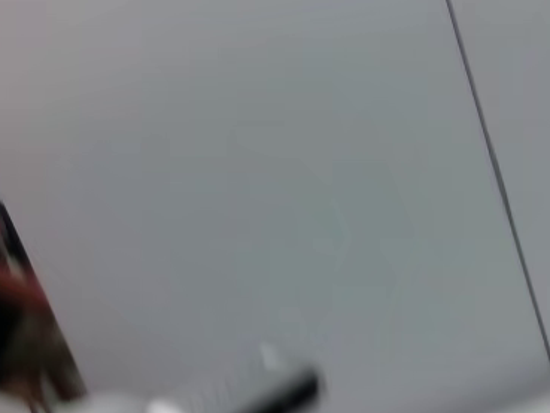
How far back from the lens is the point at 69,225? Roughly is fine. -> 82 cm
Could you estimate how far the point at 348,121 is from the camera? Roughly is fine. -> 80 cm
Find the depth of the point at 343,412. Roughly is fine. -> 86 cm
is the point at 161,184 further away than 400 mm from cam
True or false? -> true
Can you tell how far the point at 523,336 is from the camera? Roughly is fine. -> 85 cm
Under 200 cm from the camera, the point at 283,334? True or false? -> true
